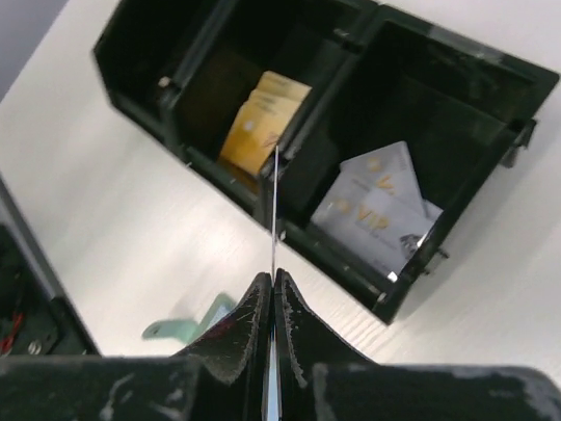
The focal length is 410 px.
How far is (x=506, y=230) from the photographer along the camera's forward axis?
0.287 metres

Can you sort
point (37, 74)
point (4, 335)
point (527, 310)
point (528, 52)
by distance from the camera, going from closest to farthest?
point (527, 310), point (528, 52), point (4, 335), point (37, 74)

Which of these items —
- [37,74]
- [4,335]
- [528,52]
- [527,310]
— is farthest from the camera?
[37,74]

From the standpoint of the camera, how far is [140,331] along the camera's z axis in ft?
1.354

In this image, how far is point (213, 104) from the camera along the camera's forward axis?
0.368 m

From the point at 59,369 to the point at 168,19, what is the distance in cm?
45.3

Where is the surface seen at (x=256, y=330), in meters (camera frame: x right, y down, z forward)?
(-0.005, 0.027, 0.091)

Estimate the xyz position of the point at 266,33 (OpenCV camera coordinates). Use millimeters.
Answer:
(-13, -158, 368)

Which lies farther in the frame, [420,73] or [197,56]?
[197,56]

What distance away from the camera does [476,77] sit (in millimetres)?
261

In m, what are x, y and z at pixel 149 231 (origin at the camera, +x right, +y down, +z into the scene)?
(-0.138, 0.022, 0.429)

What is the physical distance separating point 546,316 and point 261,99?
28.7cm

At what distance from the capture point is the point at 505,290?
0.280 meters

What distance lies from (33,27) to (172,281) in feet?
1.569

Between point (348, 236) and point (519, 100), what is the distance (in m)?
0.149

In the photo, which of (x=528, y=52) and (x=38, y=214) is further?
(x=38, y=214)

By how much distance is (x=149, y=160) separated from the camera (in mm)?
446

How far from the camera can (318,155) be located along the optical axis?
30.6 centimetres

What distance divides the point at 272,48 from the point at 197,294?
243 millimetres

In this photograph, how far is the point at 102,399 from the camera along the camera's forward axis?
3.1 centimetres

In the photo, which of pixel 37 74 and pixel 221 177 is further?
pixel 37 74

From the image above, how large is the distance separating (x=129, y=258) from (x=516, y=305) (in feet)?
1.190

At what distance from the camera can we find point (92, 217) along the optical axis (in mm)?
469
